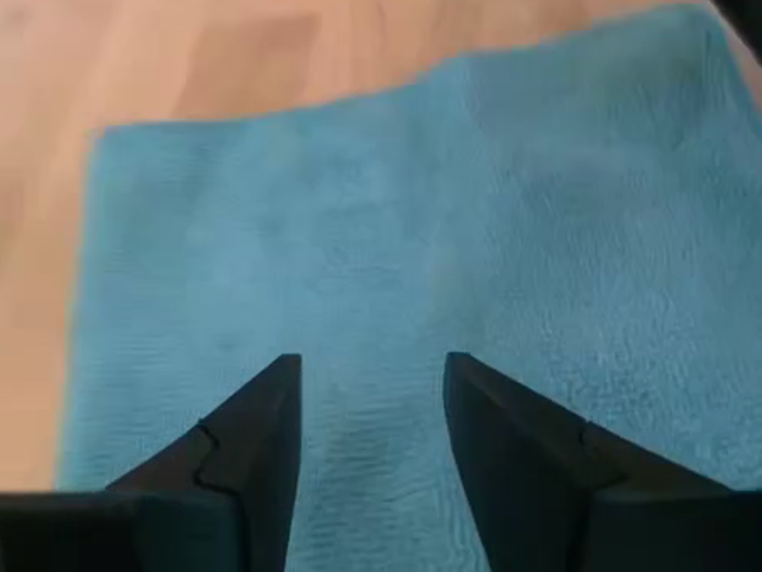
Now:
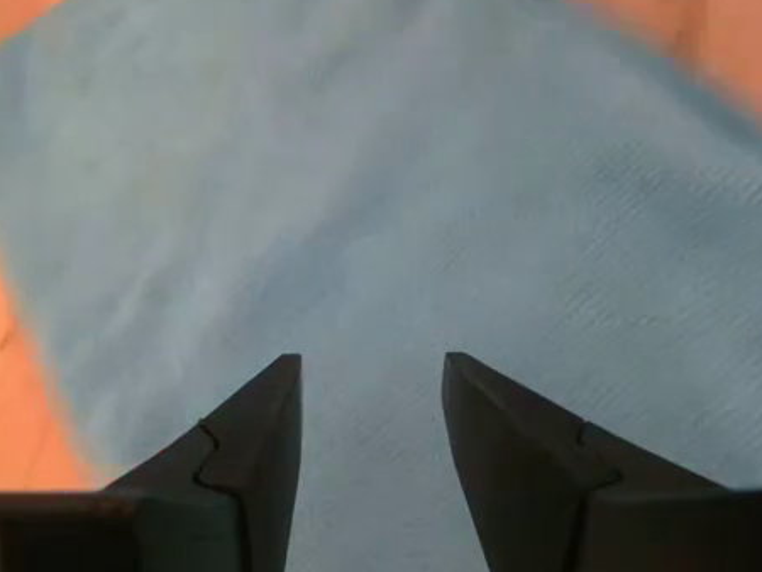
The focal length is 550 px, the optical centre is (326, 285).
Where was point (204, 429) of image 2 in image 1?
on the gripper
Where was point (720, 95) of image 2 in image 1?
out of view
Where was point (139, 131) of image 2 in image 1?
hidden
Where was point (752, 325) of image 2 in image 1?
out of view
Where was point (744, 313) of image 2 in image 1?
out of view
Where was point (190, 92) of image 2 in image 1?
hidden
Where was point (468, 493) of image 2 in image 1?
on the gripper
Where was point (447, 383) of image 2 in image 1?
on the gripper
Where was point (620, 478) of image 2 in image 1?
on the gripper
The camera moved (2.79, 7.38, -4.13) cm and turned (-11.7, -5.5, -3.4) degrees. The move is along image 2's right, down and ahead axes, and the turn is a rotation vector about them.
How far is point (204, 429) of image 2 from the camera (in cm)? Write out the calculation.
In image 1: it moves with the camera, so can't triangulate
Estimated depth ≈ 7.3 cm
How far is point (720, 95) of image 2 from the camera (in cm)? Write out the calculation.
In image 1: out of view, so can't triangulate
Estimated depth ≈ 14.0 cm
